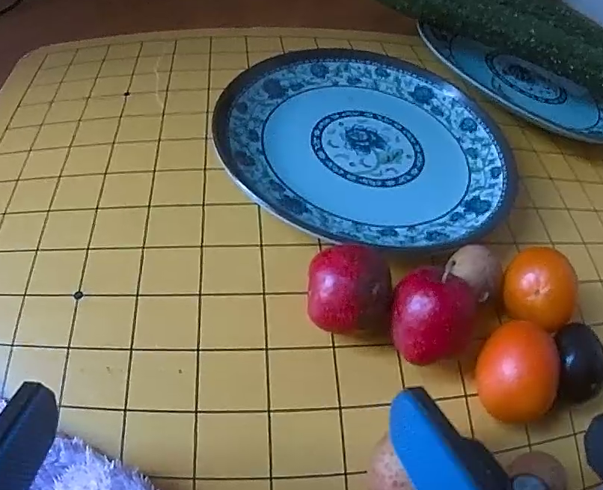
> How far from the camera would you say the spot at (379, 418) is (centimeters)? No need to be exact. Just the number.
14
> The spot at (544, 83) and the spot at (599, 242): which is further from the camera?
spot at (544, 83)
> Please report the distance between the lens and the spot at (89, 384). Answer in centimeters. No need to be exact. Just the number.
14
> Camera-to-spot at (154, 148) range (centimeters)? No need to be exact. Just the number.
21
